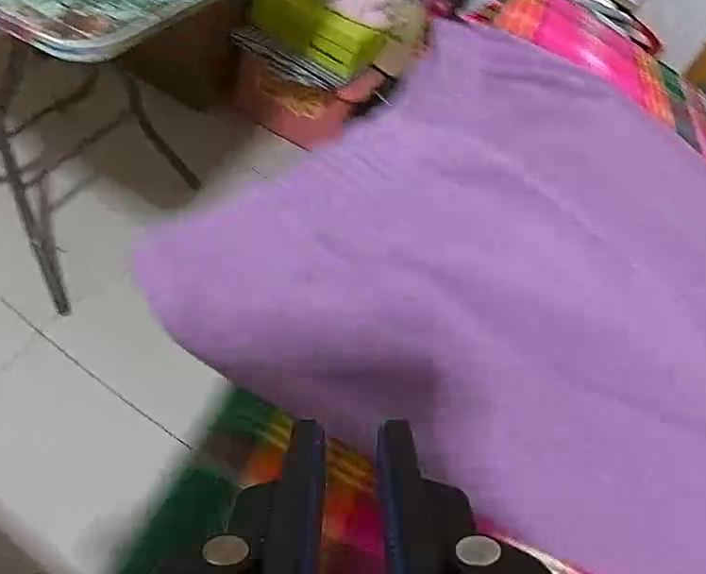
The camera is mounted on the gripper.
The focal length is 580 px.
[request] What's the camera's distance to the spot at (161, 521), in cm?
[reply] 12.5
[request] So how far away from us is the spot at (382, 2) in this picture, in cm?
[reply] 116.0
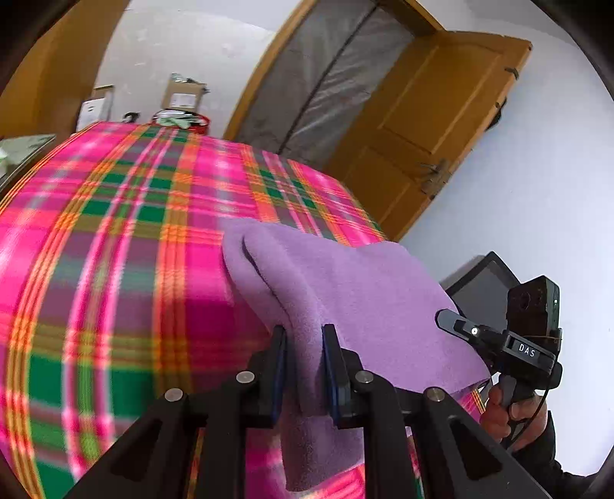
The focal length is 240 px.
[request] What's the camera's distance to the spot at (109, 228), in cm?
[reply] 18.3
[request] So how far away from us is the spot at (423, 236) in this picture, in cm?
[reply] 112.6
